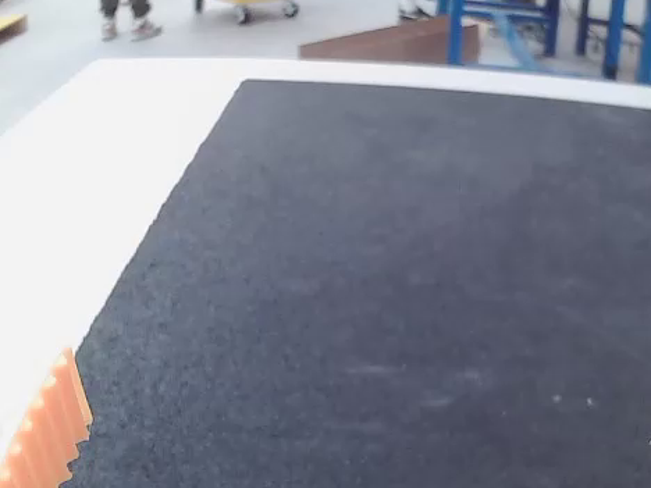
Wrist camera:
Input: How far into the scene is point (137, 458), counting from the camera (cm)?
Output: approximately 36.9 cm
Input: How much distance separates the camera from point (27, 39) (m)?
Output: approximately 4.422 m
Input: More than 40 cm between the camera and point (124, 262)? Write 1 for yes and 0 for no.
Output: 1
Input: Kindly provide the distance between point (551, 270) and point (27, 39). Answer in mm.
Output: approximately 4608 mm
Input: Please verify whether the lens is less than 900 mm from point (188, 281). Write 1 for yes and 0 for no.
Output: 1
